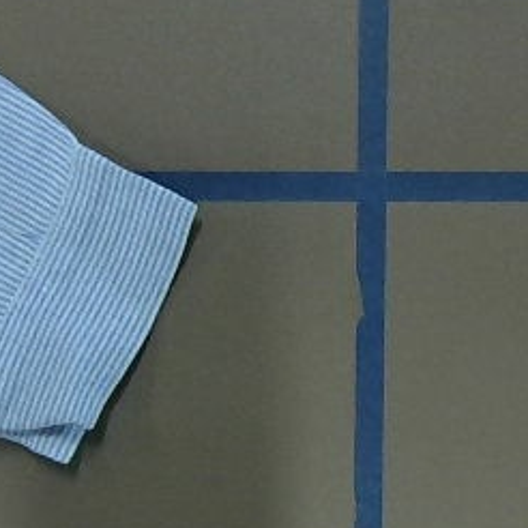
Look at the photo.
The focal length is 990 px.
Q: I'm curious how long the cuff is. In metres, please.
A: Probably 0.098m.
Q: How wide is the cuff, so I know how far to open the claw? In metres, please.
A: Around 0.043m across.
Q: distance camera the cuff
In metres, please.
A: Around 0.336m.
